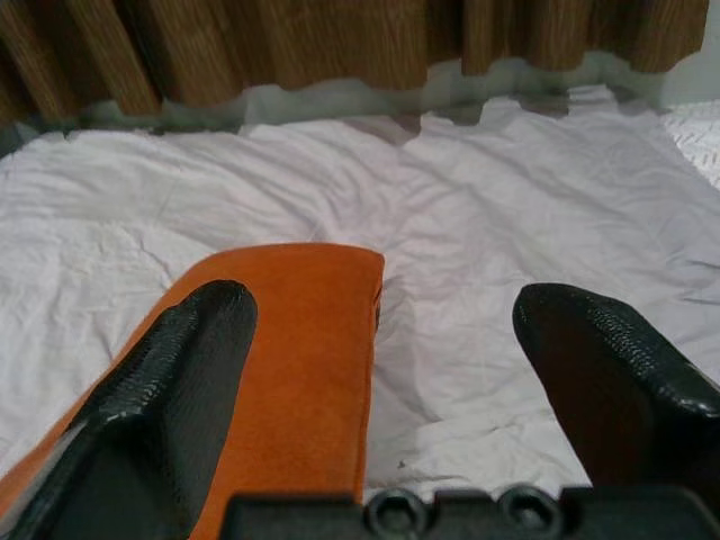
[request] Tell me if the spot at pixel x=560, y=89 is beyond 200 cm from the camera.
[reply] no
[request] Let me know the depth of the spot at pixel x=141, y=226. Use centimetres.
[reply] 68.3
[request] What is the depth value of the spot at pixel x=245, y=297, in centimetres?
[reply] 9.9
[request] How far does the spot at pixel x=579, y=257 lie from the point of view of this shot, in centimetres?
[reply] 52.0
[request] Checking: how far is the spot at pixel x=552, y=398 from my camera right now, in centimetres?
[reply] 9.2
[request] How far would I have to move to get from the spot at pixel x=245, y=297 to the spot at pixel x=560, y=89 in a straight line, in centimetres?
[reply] 92.4
